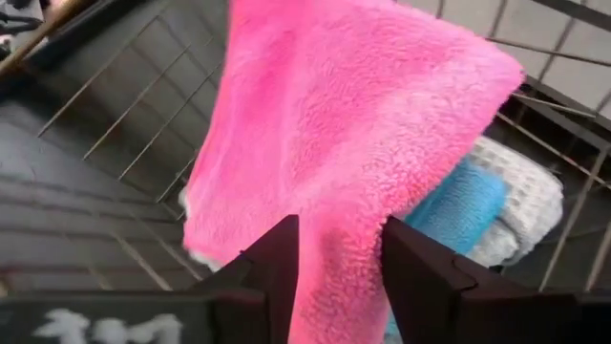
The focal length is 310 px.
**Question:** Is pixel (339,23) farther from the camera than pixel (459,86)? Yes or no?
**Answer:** yes

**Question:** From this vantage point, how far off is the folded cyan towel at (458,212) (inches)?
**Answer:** 5.2 inches

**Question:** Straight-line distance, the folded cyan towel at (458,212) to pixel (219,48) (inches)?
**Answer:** 11.6 inches

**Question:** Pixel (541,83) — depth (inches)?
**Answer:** 7.5 inches

